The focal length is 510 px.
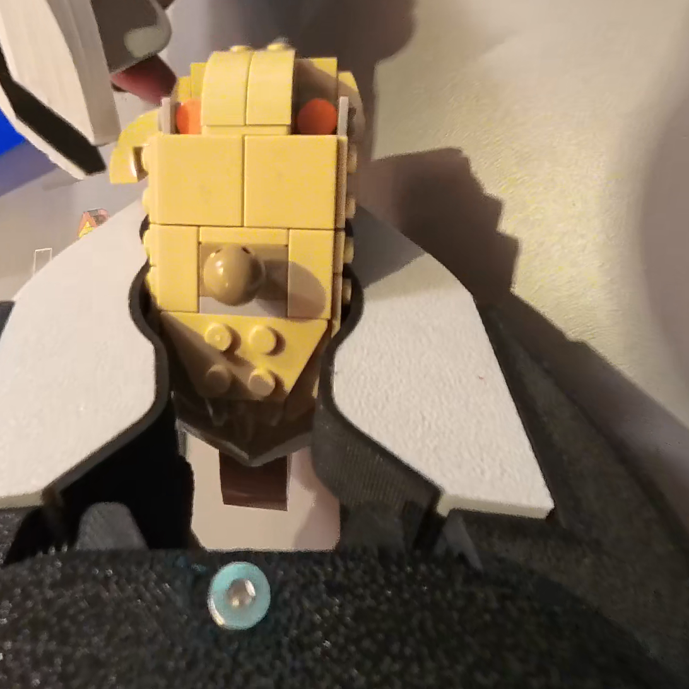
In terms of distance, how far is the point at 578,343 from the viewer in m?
0.135

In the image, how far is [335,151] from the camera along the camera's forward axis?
8.3 centimetres

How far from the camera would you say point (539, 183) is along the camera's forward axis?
136mm

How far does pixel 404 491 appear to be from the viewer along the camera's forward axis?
71 millimetres

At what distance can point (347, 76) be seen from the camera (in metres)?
0.100

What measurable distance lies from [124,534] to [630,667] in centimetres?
5.1

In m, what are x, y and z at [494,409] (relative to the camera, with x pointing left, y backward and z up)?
(-0.020, -0.080, -0.008)

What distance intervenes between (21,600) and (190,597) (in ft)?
0.053

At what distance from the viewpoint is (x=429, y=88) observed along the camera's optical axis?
0.484ft

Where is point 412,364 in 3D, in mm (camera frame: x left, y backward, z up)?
(-10, -85, -2)

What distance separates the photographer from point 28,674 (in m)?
0.045

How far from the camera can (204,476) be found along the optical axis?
19.6 centimetres

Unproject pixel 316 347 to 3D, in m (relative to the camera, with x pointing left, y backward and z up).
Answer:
(0.006, -0.095, 0.000)

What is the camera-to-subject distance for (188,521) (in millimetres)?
198
